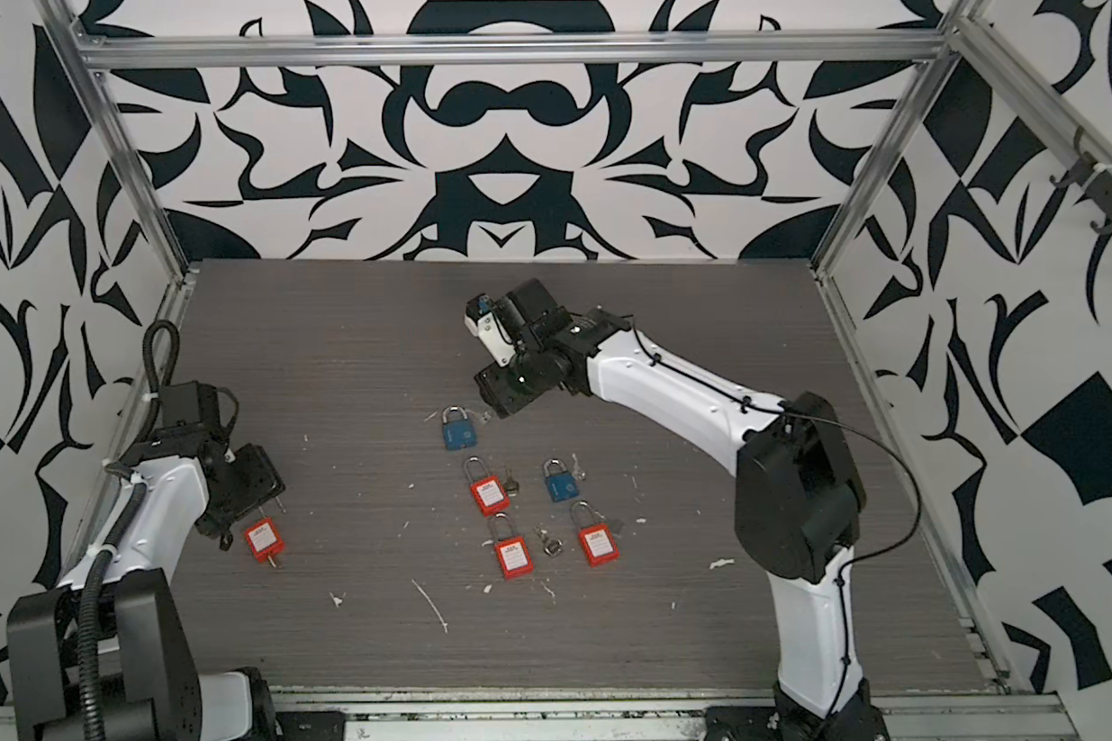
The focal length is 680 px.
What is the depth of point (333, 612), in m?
0.858
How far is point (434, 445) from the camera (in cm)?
102.3
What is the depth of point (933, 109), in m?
1.013
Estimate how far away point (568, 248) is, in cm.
127.3
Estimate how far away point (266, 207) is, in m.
1.195
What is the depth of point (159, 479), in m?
0.580
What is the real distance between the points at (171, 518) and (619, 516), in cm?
59.4
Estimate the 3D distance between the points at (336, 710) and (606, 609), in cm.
34.3
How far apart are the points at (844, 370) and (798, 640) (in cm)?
62.8
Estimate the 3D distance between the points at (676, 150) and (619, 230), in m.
0.181
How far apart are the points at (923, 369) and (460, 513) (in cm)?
72.1
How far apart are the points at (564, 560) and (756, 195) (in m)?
0.722
